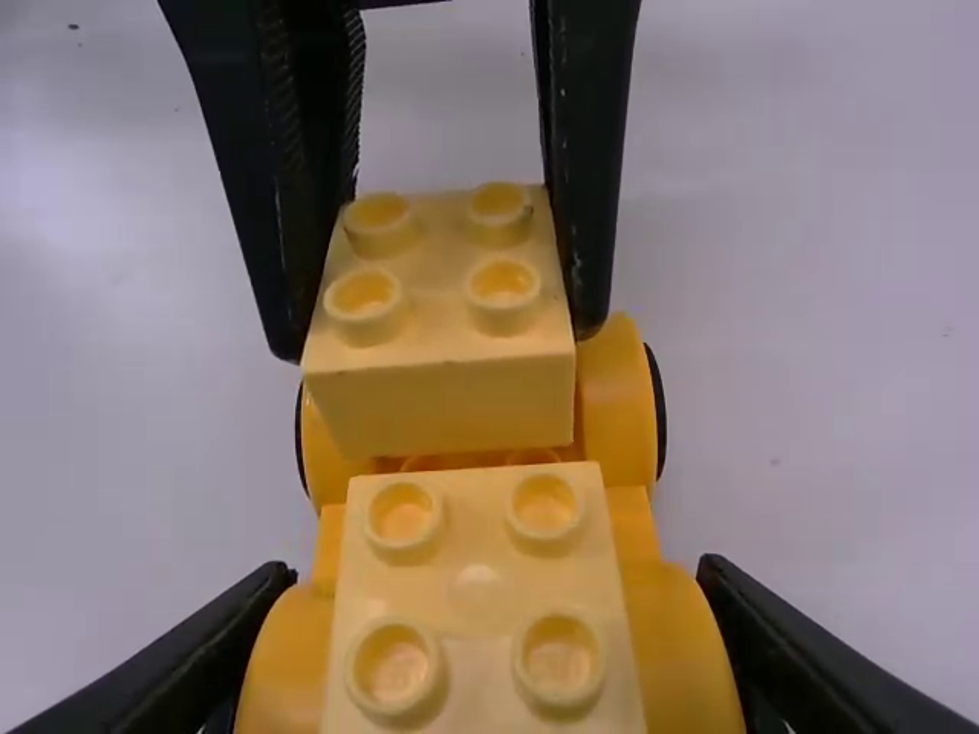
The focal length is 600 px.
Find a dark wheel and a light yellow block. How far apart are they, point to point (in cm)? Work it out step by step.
Dark wheel: pixel (653, 367), depth ≈ 10.5 cm
Light yellow block: pixel (439, 352), depth ≈ 7.2 cm
Gap in the image plane ≈ 3.5 cm
Depth gap = 10.5 − 7.2 = 3.3 cm
Total distance = √(gap in the image plane² + depth gap²) = √(3.5² + 3.3²) = 4.8 cm
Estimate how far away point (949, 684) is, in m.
0.091
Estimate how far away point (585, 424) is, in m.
0.095
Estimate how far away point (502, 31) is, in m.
0.258
